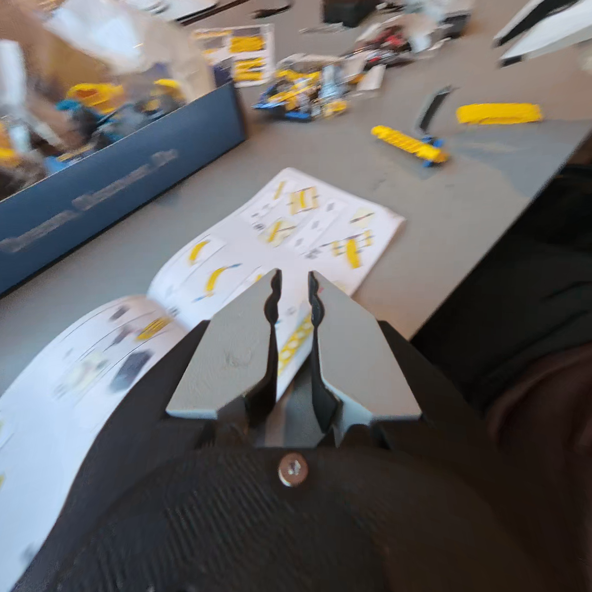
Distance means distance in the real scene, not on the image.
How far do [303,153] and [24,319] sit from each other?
0.930 ft

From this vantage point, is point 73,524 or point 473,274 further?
point 473,274

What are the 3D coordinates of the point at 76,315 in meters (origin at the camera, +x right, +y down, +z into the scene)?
(-0.168, 0.015, 0.190)

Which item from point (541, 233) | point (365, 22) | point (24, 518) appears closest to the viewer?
point (24, 518)

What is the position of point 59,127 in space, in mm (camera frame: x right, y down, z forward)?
(-226, -161, 237)

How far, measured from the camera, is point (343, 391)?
6.9 cm

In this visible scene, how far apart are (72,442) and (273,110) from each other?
33.7 cm

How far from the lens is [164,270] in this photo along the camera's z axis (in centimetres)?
18.8

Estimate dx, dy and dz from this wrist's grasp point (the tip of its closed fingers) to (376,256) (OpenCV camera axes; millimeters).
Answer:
(64, -16, 45)

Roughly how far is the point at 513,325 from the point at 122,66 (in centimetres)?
40.2

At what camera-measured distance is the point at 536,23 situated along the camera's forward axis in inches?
7.59

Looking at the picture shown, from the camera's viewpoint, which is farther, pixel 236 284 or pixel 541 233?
pixel 541 233

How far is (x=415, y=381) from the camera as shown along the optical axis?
72 mm

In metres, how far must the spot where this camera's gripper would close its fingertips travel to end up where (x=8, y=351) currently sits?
0.22

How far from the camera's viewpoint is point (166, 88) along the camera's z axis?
0.809 feet

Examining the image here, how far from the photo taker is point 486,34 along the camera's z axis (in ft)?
1.17

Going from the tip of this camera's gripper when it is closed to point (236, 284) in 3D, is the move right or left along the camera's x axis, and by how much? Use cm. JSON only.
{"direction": "left", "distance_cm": 4.4}

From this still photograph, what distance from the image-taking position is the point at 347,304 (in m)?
0.10

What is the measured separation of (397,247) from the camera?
0.20m

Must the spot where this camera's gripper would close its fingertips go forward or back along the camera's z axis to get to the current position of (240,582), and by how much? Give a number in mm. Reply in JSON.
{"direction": "back", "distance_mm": 115}

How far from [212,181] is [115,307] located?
153 mm

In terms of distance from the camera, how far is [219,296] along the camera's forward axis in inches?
7.02

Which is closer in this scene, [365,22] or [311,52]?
[311,52]

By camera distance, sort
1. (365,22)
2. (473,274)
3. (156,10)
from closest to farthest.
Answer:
(473,274) → (365,22) → (156,10)

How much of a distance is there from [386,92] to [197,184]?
257mm

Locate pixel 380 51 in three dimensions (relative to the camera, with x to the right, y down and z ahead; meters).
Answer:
(0.109, -0.316, 0.321)
